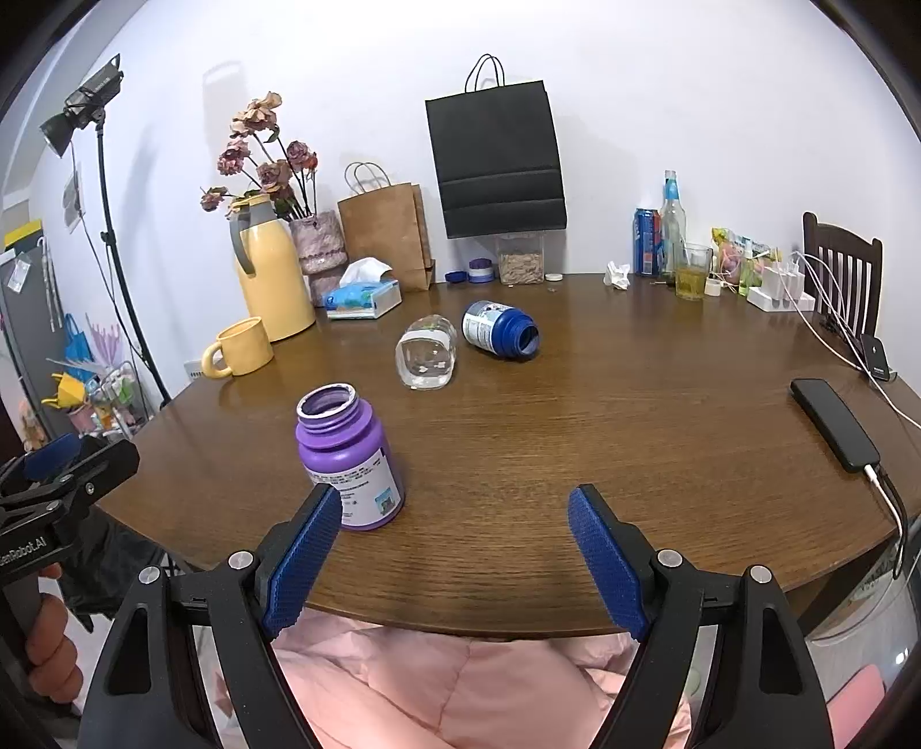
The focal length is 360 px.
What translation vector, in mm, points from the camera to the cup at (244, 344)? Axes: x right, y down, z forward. -358, -77, 522
